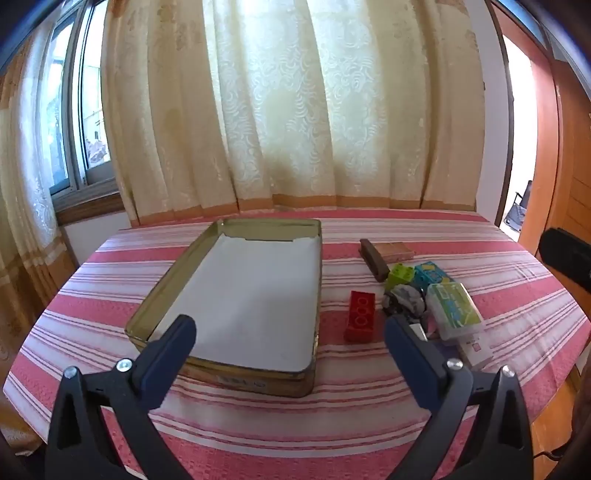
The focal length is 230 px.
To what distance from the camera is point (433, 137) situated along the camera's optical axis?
445mm

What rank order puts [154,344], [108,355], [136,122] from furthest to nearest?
[136,122], [108,355], [154,344]

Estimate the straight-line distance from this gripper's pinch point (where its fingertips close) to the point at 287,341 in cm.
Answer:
11.7

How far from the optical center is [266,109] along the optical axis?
0.453 m

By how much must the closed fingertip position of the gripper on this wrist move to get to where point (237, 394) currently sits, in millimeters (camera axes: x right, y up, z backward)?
(-48, -99, -49)

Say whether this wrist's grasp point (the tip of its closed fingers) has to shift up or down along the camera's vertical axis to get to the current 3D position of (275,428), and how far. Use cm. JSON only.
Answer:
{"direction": "down", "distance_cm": 11.6}

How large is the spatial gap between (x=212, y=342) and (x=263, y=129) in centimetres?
47.1

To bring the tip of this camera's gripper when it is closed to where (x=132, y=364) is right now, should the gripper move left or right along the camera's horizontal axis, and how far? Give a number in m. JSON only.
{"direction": "left", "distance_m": 0.059}

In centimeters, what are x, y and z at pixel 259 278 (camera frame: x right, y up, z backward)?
(-4.3, -3.9, -32.7)

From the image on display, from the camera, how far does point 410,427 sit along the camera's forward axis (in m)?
0.134

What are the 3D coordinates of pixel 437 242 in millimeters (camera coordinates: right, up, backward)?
(319, 22, -407)

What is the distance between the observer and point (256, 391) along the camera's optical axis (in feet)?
0.587

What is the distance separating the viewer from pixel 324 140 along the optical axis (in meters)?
0.456

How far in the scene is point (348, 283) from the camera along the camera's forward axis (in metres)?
0.316

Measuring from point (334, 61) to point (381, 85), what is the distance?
120mm

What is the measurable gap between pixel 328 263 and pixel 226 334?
199mm

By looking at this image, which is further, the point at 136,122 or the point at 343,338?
the point at 136,122

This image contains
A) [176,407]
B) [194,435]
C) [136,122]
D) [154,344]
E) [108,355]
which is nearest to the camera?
[154,344]

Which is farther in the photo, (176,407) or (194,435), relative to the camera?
(176,407)

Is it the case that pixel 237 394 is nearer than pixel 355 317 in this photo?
Yes

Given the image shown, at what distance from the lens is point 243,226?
0.424 metres

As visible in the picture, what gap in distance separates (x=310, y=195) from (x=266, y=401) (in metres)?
0.464

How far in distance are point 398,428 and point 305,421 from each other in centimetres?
8.4

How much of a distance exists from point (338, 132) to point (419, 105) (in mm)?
230

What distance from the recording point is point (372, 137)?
1.485ft

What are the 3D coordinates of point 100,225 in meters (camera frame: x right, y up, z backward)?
(-0.653, 0.095, -0.576)

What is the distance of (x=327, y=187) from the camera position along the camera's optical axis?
20.82 inches
